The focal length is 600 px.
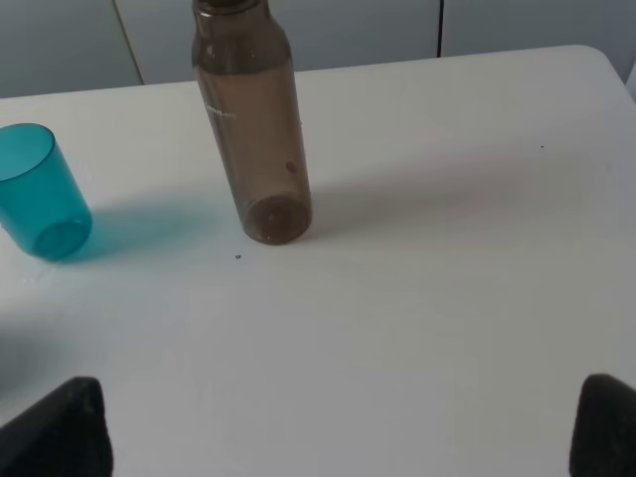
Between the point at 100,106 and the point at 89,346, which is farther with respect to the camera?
the point at 100,106

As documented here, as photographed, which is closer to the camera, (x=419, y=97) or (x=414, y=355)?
(x=414, y=355)

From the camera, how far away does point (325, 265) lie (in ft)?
1.541

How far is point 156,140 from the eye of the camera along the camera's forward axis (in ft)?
1.912

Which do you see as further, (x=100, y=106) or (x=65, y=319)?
(x=100, y=106)

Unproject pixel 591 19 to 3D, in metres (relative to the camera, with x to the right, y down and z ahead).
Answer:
(0.327, -0.266, 0.737)

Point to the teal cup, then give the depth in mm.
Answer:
(39, 194), 455 mm

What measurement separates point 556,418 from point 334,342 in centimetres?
14.9

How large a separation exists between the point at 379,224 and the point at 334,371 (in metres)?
0.138

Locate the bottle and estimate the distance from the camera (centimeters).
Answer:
(252,129), 40.0 centimeters

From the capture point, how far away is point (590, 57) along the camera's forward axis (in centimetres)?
62.7

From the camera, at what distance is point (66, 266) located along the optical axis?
1.598ft

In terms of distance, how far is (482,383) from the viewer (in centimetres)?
39.8

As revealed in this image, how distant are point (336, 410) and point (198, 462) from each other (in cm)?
9.1

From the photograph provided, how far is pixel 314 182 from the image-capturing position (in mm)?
532

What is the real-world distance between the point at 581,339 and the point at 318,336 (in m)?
0.179

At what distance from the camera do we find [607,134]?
0.549 meters

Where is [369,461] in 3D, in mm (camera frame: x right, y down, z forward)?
(30, 134, 369)

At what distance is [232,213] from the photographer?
1.684ft
